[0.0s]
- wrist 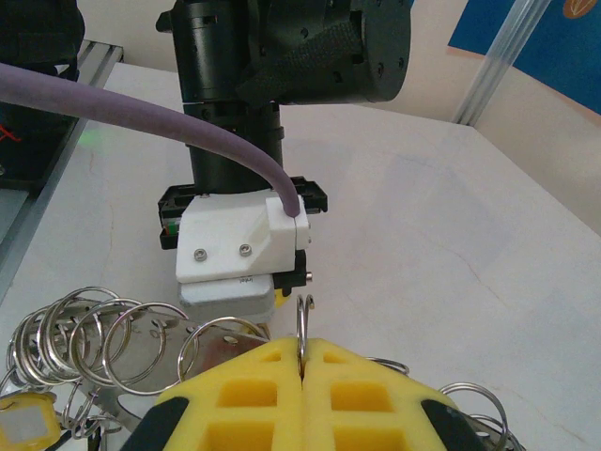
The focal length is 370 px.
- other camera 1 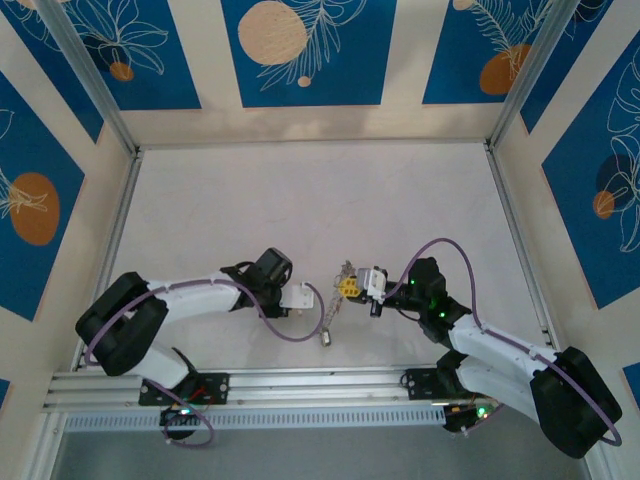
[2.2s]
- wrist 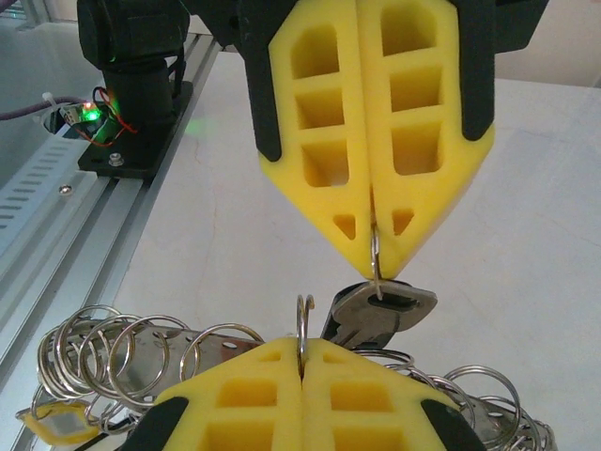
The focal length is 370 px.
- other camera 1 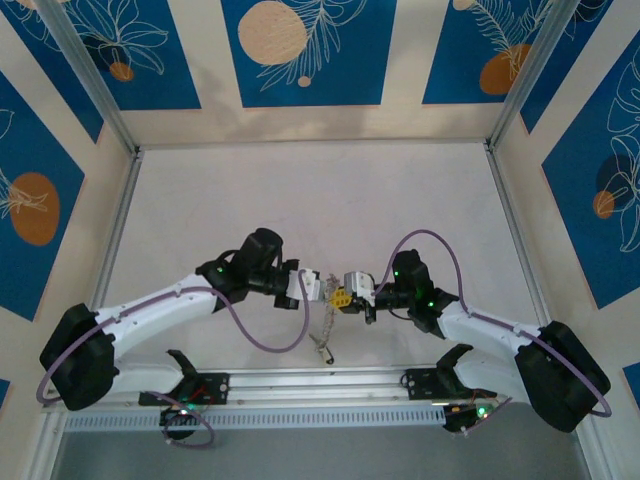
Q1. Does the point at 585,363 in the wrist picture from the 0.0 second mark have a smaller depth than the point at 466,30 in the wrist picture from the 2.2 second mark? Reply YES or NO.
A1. NO

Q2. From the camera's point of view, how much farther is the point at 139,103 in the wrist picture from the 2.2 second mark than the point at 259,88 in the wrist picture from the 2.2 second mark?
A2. 27.9cm

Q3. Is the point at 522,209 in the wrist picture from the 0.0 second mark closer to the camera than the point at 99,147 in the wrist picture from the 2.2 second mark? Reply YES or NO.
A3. NO

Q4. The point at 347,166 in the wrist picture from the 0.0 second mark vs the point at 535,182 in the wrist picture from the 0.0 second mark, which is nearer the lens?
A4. the point at 347,166 in the wrist picture from the 0.0 second mark

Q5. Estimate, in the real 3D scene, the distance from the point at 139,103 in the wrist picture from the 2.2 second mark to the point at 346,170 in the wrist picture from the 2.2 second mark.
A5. 33.6cm

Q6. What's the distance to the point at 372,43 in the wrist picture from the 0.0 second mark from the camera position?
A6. 14.7cm

